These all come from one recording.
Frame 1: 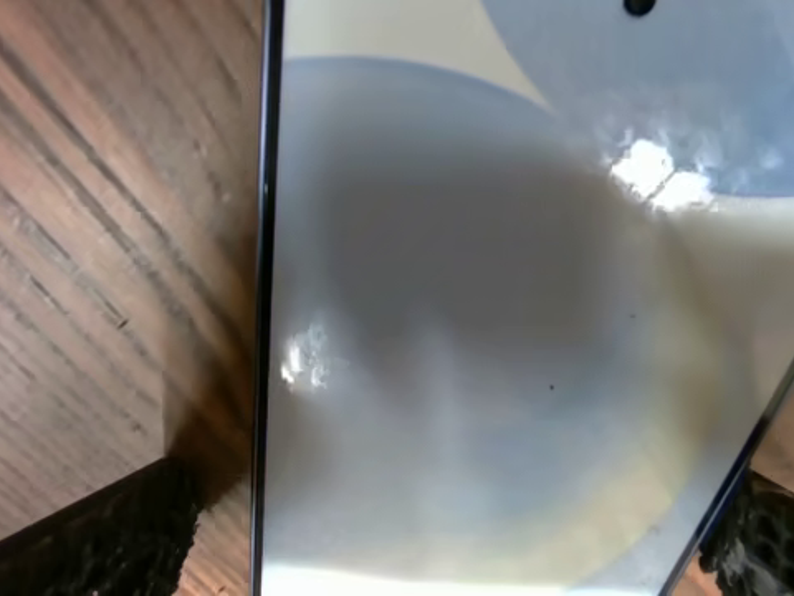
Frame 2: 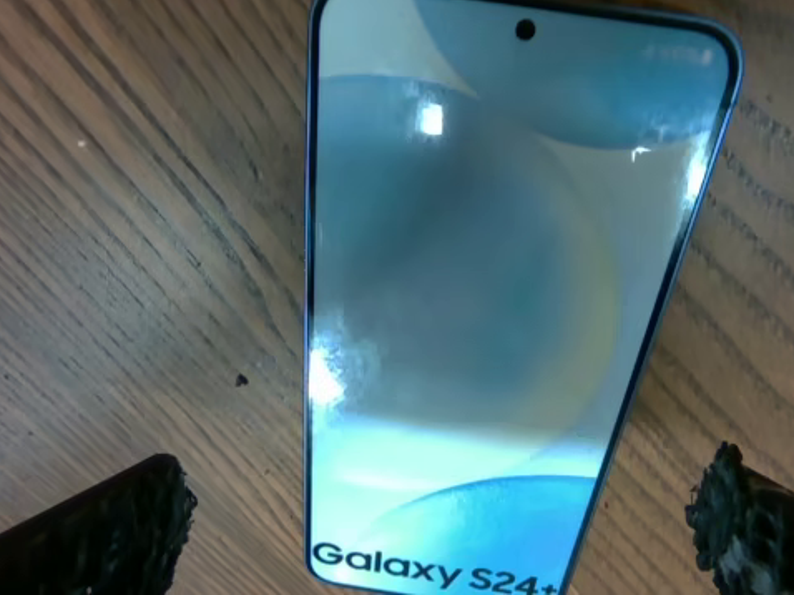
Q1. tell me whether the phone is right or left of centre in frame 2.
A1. Right

